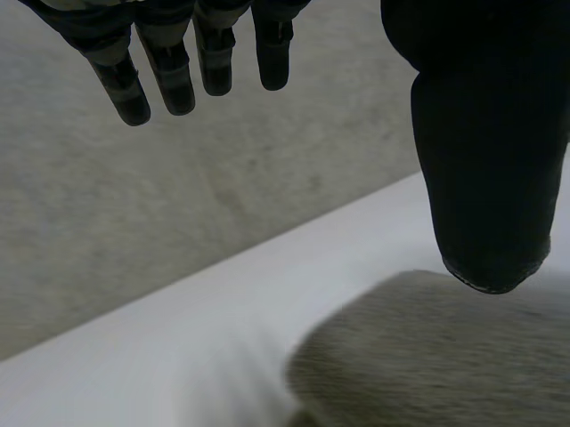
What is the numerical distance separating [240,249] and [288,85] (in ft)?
1.080

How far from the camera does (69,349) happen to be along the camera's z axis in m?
0.510

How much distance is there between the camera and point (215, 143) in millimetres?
633

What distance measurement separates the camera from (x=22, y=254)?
1.761 ft

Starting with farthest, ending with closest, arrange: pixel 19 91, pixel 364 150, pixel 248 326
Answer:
pixel 364 150 → pixel 19 91 → pixel 248 326

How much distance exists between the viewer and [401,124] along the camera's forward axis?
31.13 inches

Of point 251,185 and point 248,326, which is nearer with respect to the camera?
point 248,326

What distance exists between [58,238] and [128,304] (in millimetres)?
156

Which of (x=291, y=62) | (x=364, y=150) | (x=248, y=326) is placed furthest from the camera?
(x=364, y=150)

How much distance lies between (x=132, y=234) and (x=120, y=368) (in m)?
0.244

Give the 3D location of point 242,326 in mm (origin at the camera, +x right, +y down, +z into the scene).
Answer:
(-52, 133, 422)

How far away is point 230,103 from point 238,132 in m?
0.052

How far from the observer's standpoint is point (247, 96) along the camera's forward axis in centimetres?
64.4

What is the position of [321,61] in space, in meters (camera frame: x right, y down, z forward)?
(0.072, -0.308, 0.693)

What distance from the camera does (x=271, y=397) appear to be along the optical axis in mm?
303

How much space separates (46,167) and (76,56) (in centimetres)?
17.7

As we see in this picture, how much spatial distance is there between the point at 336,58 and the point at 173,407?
662 mm

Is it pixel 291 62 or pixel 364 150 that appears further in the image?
pixel 364 150

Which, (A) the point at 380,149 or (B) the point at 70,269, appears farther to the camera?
(A) the point at 380,149

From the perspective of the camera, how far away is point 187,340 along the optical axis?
16.88 inches

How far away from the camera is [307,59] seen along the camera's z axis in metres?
0.681

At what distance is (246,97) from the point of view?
2.111ft

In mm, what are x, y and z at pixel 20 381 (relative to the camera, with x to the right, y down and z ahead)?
(-358, 222, 467)
